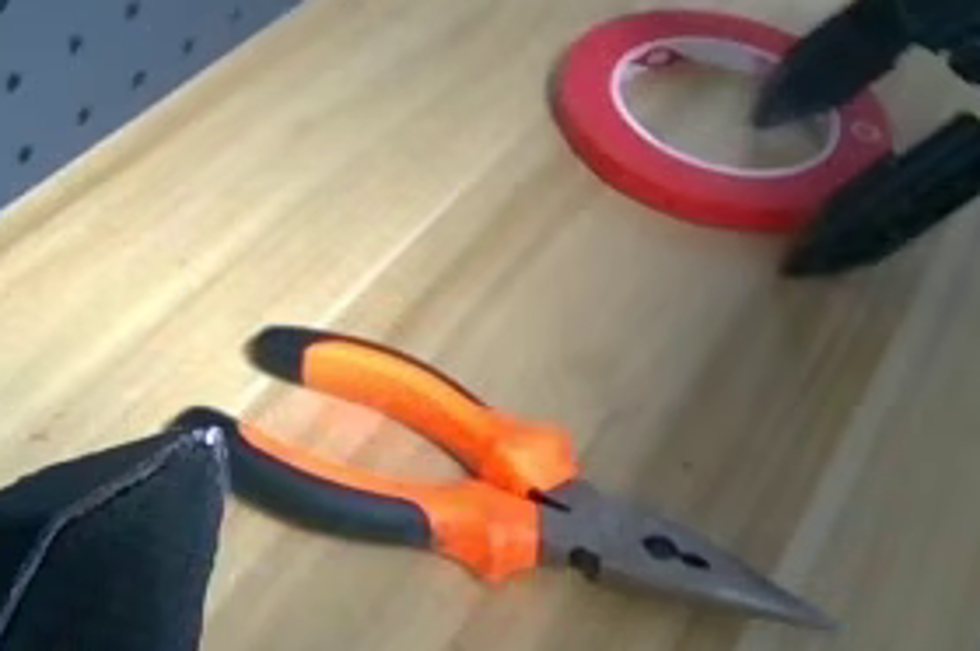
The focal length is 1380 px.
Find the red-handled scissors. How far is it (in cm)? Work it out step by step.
Location: (519, 516)
Edge pixels: (490, 580), (535, 426)
Size in pixels = sqrt((535 - 490)**2 + (580 - 426)**2) = 160 px
Actual size ~ 4.1 cm
Distance = focal length * actual size / size in pixels = 1380 * 4.1 / 160 = 35.4 cm
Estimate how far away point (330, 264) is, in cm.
40.7
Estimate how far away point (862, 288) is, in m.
0.45
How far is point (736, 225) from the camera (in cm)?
45.2
